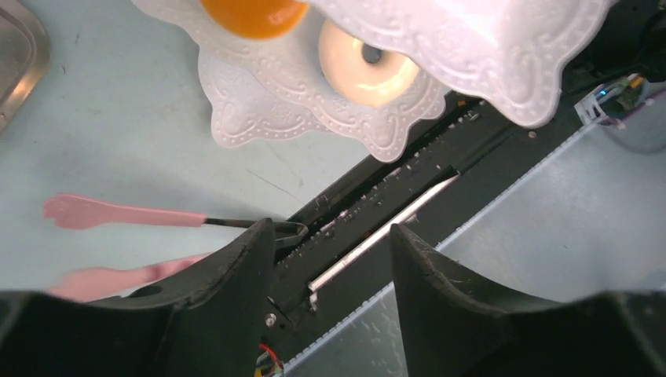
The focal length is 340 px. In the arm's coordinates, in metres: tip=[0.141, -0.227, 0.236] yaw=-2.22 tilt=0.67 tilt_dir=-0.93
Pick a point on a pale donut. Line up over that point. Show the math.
Pale donut: at (371, 84)
Where the gripper would land: (287, 156)
Offset right in the picture ~ 0.044 m
Offset up in the picture ~ 0.067 m
Picture right, in the arm's axes = (cos(yaw), sin(yaw)) = (cos(-2.22), sin(-2.22)) = (-0.605, -0.797)
Picture up, in the arm's axes = (-sin(yaw), cos(yaw)) = (0.797, -0.605)
Move = offset right * picture right + offset up * picture up = 0.044 * (-0.605, -0.797) + 0.067 * (0.797, -0.605) = (0.027, -0.076) m
New position = tip + move = (0.141, -0.227) + (0.027, -0.076) = (0.168, -0.303) m
Length of the move = sqrt(0.027**2 + (-0.076)**2) = 0.081 m
Already lined up (within 0.02 m)? 0.081 >= 0.02, so no
